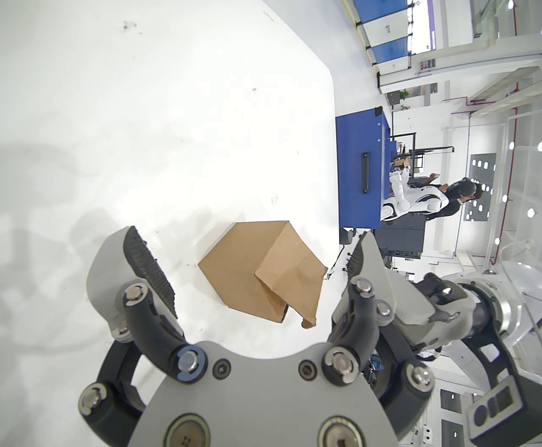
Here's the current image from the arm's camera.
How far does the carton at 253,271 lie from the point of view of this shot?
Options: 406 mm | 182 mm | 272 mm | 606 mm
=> 182 mm
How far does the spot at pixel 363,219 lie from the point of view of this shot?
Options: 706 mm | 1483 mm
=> 706 mm
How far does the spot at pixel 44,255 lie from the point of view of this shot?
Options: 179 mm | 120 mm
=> 120 mm
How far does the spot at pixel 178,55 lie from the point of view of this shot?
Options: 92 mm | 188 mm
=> 188 mm
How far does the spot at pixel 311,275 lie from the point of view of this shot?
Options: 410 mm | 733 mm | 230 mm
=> 230 mm
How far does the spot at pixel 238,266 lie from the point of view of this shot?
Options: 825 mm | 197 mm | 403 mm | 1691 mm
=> 197 mm
